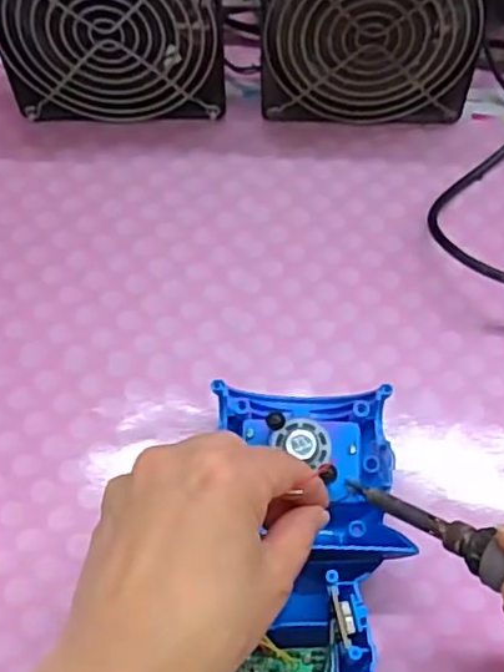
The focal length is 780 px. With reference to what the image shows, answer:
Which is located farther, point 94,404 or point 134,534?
point 94,404

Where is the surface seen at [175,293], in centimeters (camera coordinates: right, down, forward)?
(-4.0, -2.2, 42.0)

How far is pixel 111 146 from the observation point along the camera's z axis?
477 mm

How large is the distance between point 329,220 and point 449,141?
9.6cm

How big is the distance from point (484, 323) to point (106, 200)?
22.0 cm

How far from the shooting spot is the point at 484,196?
17.85 inches

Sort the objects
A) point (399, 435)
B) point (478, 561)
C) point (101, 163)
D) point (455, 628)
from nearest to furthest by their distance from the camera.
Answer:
point (478, 561), point (455, 628), point (399, 435), point (101, 163)

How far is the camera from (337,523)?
33.9cm

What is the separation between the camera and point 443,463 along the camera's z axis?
1.210 feet

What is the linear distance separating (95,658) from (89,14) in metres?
0.328

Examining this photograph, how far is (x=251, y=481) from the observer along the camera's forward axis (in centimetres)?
26.0

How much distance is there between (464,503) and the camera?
0.355 meters

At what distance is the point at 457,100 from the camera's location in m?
0.466

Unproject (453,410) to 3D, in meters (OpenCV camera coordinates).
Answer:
(0.101, 0.037, 0.383)

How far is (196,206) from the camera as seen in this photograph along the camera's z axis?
1.468ft

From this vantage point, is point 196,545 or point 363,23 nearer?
point 196,545

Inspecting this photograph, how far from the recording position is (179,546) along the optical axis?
0.798 feet

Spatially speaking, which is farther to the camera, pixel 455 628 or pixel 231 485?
pixel 455 628

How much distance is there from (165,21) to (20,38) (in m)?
0.077

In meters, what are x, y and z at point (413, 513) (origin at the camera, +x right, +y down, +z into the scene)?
(0.066, 0.072, 0.309)

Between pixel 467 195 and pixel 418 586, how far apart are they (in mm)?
231

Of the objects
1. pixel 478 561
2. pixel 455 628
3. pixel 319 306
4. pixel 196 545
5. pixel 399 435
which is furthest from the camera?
pixel 319 306
